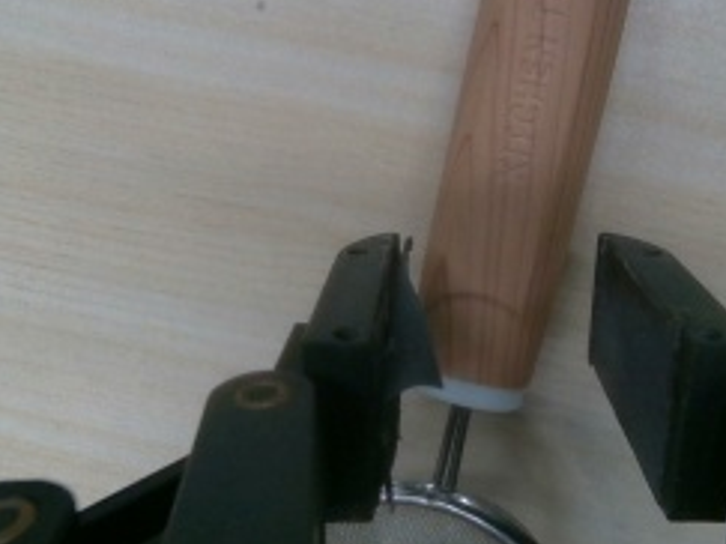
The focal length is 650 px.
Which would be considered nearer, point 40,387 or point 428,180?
point 428,180

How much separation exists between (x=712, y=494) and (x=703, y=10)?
0.096 m

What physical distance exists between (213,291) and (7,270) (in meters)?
0.051

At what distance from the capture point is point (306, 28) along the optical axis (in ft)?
0.441

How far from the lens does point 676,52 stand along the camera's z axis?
12.4 centimetres

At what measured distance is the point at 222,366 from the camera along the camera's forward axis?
15.7 centimetres

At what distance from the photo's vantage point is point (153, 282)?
156 millimetres

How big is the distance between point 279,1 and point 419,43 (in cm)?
3.0

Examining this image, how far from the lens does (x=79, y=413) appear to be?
16.8 centimetres

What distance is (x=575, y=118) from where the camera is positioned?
0.093m

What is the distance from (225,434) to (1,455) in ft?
0.456

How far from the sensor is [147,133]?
147 millimetres

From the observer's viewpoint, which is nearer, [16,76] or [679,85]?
[679,85]

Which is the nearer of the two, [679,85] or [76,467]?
[679,85]

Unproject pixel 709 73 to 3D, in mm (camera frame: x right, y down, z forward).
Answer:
(71, -41, 124)

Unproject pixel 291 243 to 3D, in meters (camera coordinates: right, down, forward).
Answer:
(-0.015, -0.006, 0.147)

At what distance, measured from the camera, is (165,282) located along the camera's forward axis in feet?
0.509

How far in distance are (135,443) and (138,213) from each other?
5.7 cm

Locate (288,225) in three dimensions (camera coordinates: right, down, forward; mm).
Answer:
(-16, -10, 146)

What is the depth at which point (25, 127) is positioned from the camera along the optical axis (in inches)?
6.02

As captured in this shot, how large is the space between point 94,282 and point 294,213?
0.168 feet
